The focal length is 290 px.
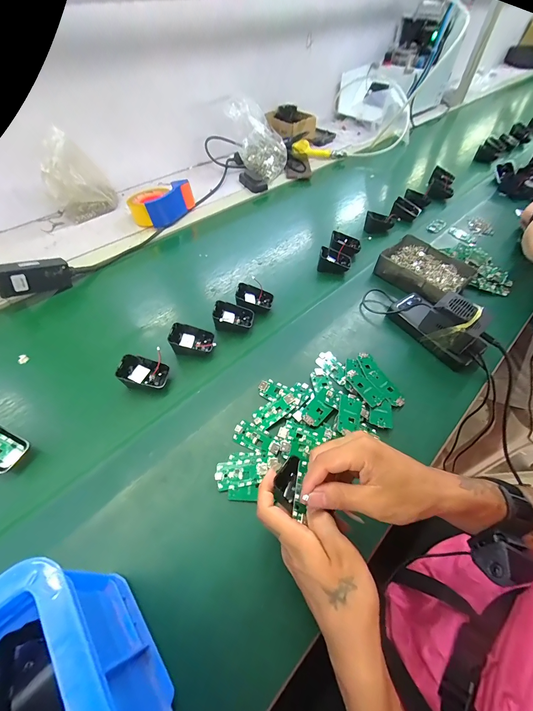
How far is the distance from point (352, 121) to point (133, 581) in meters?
1.597

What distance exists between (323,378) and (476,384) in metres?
0.245

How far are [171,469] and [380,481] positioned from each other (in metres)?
0.252

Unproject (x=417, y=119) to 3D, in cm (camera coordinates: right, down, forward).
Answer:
(71.2, -111.0, 137.2)

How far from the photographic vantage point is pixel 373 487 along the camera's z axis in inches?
10.12

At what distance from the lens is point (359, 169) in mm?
1011

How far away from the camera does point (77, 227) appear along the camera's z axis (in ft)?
2.326

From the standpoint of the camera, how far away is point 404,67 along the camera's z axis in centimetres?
122.6

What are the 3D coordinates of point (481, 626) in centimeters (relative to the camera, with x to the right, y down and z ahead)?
(24.0, 30.2, 32.4)

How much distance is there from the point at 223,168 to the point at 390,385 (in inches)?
32.60

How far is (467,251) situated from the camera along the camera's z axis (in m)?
0.661

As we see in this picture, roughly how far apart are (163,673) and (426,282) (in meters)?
0.637

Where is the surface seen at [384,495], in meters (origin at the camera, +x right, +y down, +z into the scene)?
(0.102, 0.121, 0.250)

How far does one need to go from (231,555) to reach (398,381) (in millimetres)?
335

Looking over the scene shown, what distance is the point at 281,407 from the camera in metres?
0.411

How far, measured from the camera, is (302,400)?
0.424 m

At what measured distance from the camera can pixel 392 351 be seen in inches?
19.54

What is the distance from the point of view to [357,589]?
231 mm

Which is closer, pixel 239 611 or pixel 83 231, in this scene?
pixel 239 611

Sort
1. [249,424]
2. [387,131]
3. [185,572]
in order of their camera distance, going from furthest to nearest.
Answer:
[387,131] → [249,424] → [185,572]

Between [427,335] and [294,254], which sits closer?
[427,335]

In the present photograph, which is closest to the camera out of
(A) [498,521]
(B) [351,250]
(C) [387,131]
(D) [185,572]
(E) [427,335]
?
(A) [498,521]

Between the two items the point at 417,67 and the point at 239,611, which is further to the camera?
the point at 417,67
